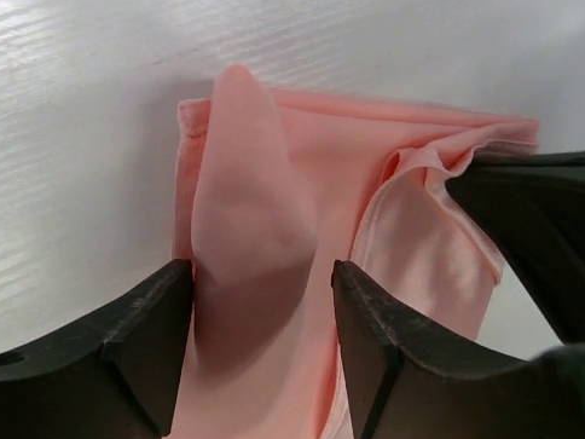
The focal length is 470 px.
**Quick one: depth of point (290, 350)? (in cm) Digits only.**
19.1

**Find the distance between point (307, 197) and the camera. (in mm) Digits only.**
175

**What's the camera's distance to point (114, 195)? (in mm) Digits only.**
153

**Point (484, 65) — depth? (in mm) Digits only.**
185

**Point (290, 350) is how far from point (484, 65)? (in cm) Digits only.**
13.6

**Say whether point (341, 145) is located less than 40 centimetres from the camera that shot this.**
yes

